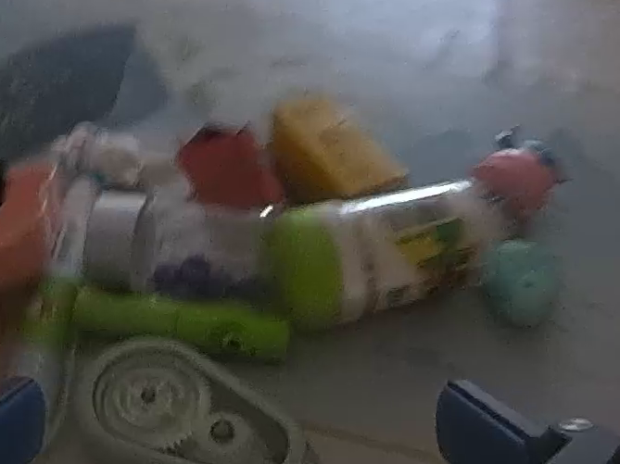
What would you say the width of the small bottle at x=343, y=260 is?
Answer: It's about 40 mm across.
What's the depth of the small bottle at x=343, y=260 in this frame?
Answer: That's 235 mm.
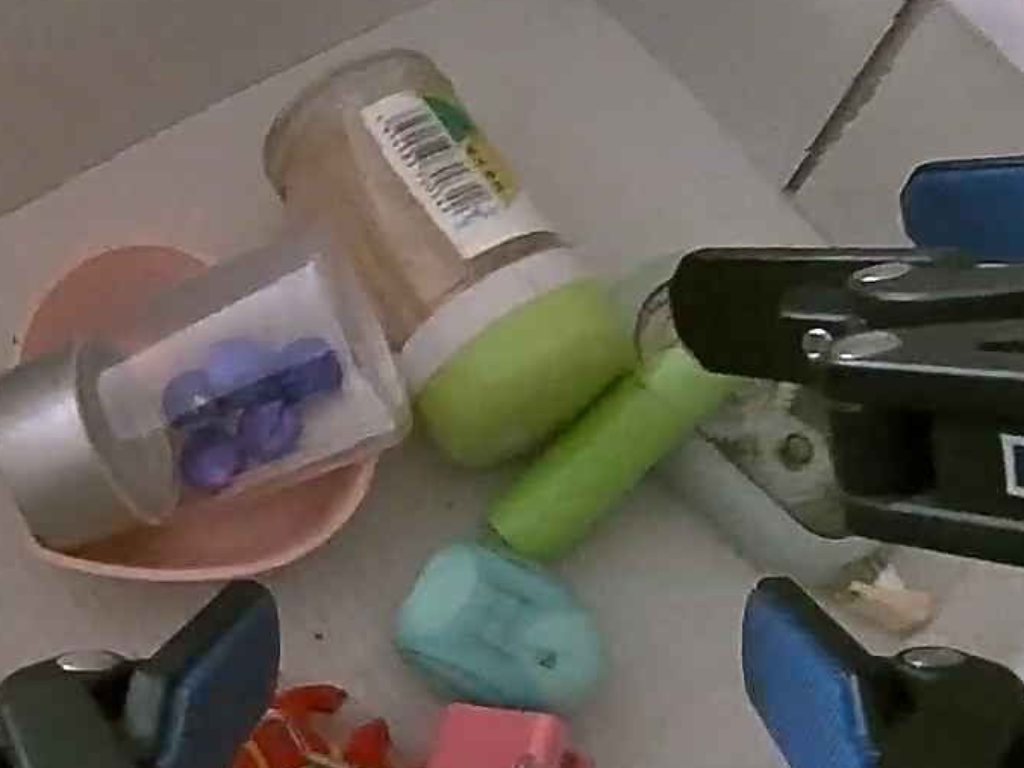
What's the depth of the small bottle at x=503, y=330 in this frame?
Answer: That's 199 mm.
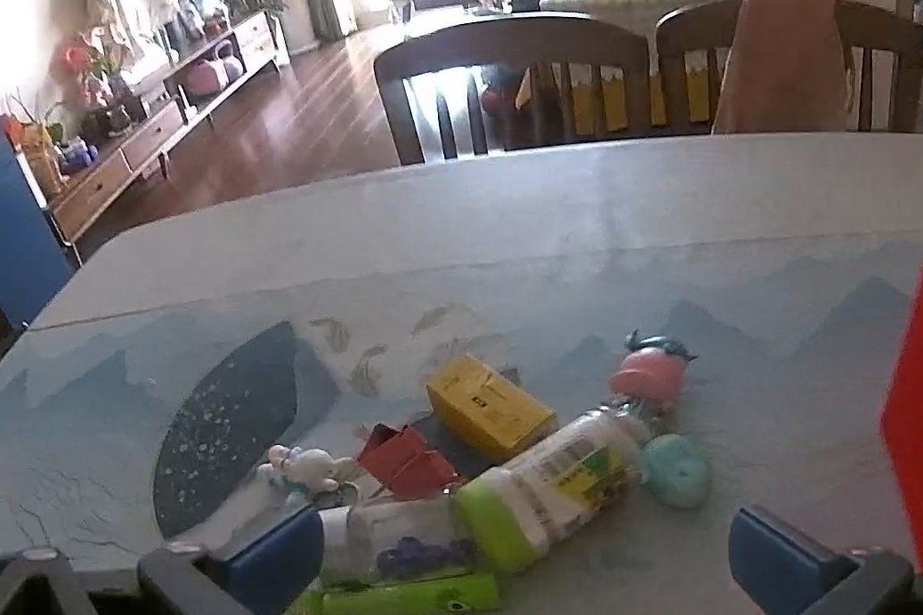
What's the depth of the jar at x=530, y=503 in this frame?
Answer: That's 266 mm.
